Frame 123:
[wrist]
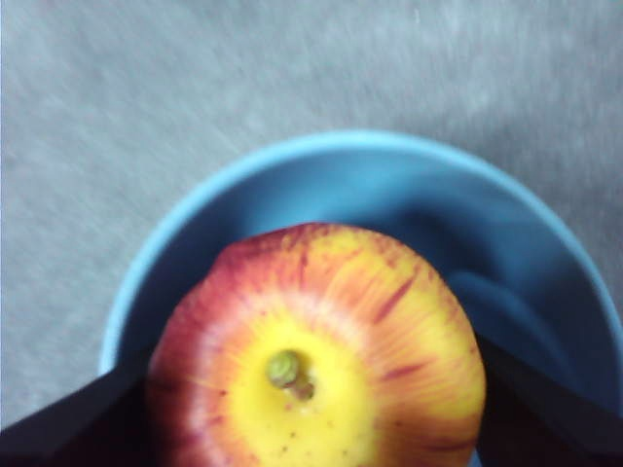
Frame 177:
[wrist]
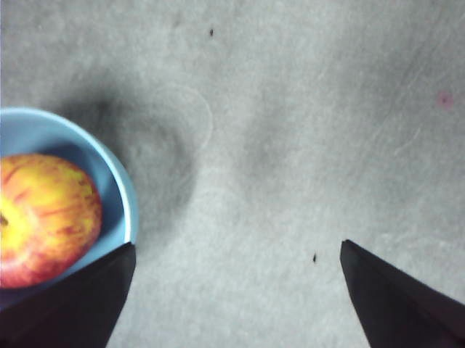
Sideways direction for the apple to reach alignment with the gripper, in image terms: right.
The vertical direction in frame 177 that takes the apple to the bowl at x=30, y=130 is up.
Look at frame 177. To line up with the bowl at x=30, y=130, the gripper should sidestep left.
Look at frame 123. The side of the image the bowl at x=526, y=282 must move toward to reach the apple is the left.
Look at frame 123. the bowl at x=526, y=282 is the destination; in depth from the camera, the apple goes farther
